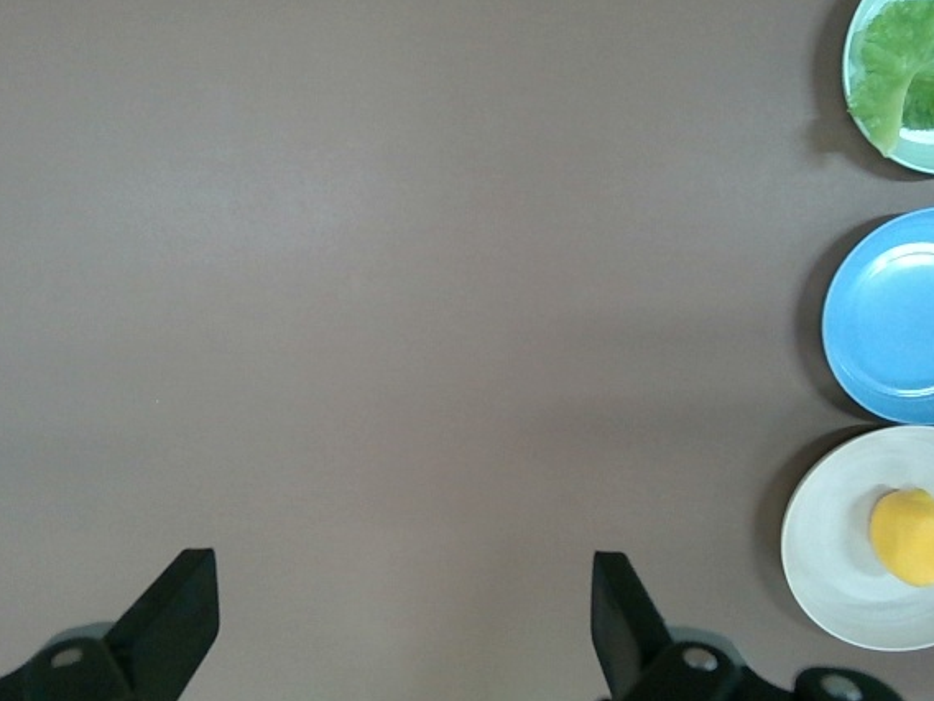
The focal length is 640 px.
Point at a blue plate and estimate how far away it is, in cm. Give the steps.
Location: (893, 313)
Endpoints: (893, 219), (893, 420)
Size in the image = 420 - 219 = 201 px
Physical size ~ 18.6 cm
Distance = focal length * physical size / size in the image = 640 * 18.6 / 201 = 59.2 cm
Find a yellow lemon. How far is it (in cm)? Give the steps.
Location: (916, 540)
Endpoints: (915, 489), (915, 584)
Size in the image = 584 - 489 = 95 px
Physical size ~ 8.5 cm
Distance = focal length * physical size / size in the image = 640 * 8.5 / 95 = 57.3 cm
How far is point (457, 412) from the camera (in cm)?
62.1
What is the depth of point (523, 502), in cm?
63.2
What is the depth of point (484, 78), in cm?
57.5
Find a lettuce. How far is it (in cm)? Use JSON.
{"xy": [908, 84], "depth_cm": 54.0}
